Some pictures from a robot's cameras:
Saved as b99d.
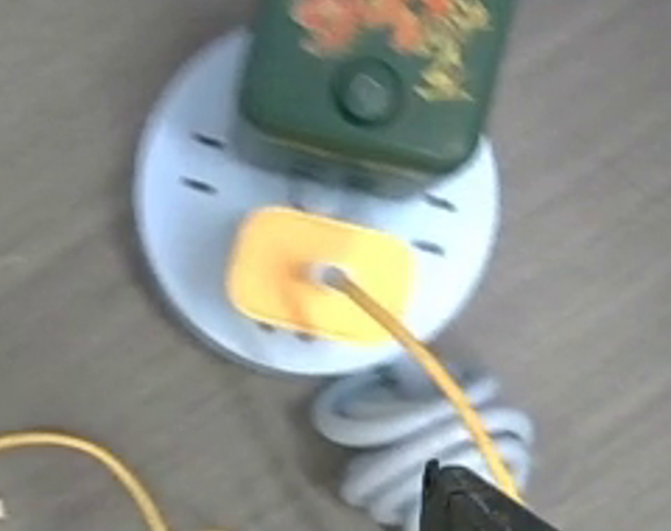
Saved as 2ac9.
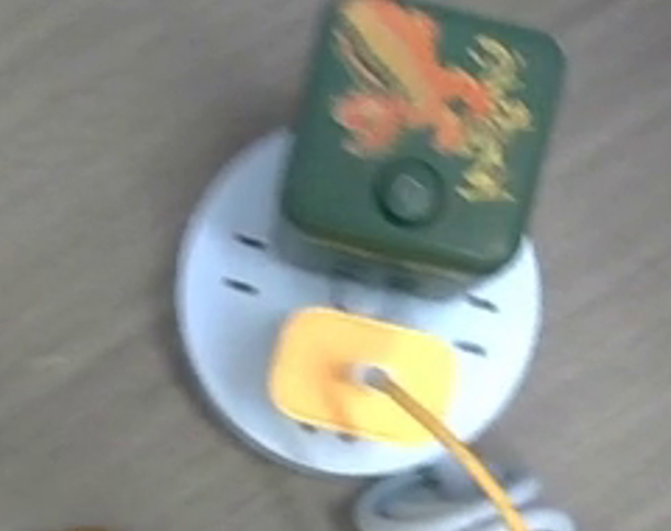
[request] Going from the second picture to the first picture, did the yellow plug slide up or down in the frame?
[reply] Up
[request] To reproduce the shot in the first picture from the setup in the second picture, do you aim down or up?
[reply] Down
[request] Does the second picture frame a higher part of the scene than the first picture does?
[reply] Yes
